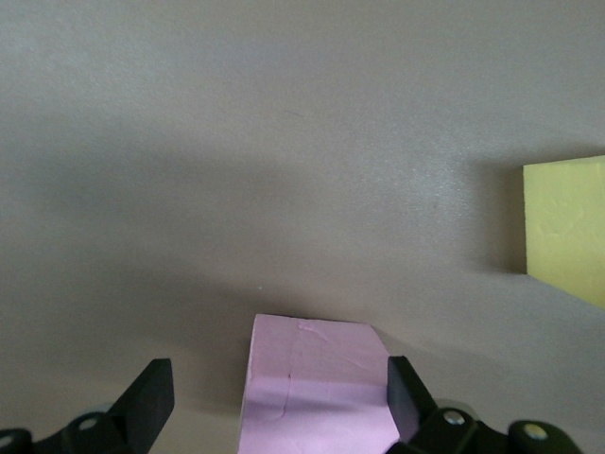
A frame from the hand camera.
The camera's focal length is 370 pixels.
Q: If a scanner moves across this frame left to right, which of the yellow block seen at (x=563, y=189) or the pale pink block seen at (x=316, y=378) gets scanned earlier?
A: The pale pink block
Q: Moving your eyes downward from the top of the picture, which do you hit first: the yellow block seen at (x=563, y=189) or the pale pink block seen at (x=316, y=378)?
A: The yellow block
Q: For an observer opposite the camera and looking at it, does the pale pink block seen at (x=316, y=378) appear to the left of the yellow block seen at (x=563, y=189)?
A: No
